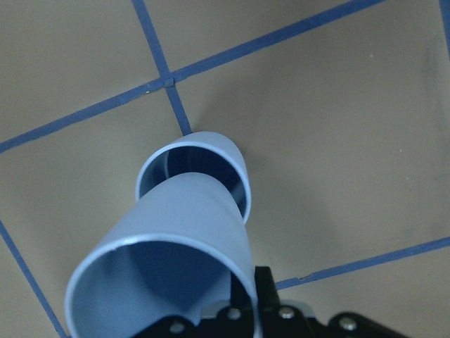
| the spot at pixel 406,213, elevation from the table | 0 millimeters |
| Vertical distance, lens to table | 306 millimeters |
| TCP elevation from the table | 167 millimeters |
